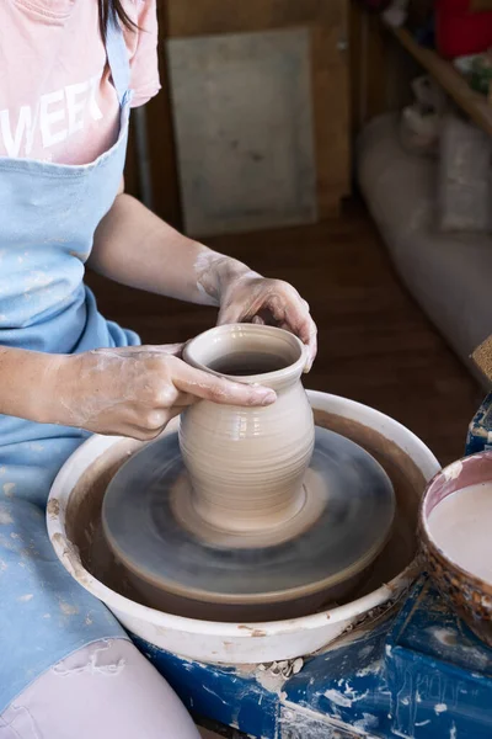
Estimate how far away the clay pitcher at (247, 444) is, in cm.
108.9
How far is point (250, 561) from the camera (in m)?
1.116
